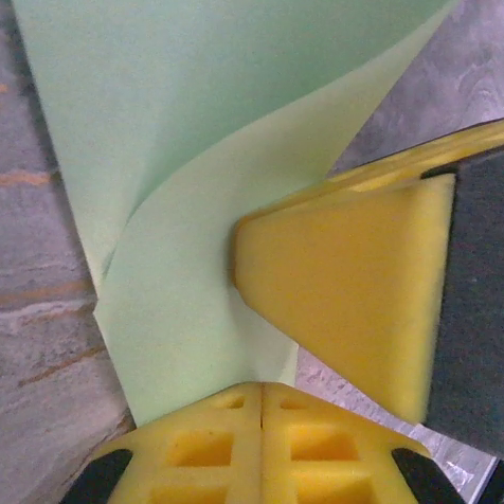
Seen from the wrist camera, the paper @ (147, 79) is offset from the fingertips by 18 mm to the left.
In this camera frame, the fingers aim at the paper @ (147, 79) once they move up.
From the viewpoint of this photo, the paper @ (147, 79) is 65 mm away.
